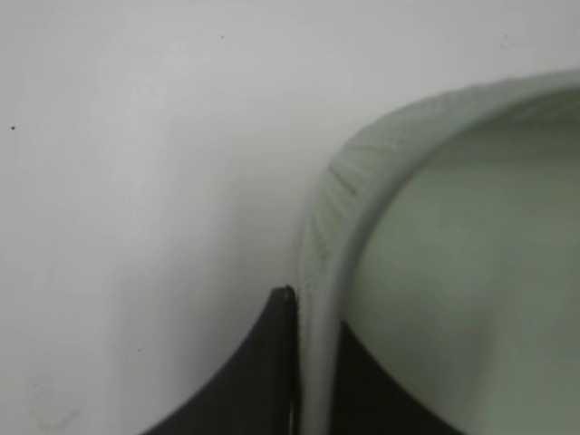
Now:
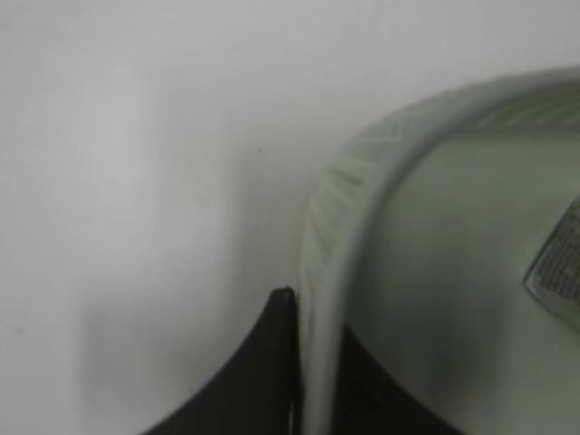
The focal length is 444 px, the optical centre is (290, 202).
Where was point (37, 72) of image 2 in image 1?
out of view
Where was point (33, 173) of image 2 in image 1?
out of view
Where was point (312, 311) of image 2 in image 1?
on the gripper
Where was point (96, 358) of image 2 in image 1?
out of view
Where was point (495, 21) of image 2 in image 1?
out of view
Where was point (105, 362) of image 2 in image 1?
out of view
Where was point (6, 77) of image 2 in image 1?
out of view
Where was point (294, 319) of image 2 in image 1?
on the gripper
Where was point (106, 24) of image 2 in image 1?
out of view
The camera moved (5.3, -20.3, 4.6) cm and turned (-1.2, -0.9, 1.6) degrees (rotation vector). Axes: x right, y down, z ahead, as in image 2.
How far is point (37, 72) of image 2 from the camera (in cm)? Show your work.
Same point in image 1: out of view, so can't triangulate
Depth by eye: about 10.9 cm
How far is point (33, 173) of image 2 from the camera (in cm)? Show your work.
Same point in image 1: out of view, so can't triangulate
Depth by eye: about 11.1 cm
